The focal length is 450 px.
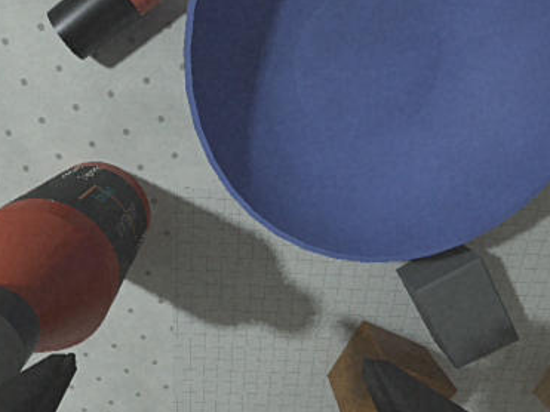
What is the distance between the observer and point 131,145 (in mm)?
255

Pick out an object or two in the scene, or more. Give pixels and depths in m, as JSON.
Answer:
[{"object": "block", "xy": [458, 304], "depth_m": 0.265}, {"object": "bowl", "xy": [402, 62], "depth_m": 0.258}, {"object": "battery", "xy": [104, 5], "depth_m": 0.213}, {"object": "bottle", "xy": [37, 274], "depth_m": 0.140}, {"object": "cube", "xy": [380, 347], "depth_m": 0.268}]

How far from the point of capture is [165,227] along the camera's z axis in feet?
0.881

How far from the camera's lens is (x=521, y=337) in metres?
0.316

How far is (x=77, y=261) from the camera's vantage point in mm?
154

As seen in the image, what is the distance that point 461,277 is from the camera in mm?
261

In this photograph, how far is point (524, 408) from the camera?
0.333 metres

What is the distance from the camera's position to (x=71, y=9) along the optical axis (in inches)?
8.34

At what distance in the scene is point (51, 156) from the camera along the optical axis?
0.250 meters
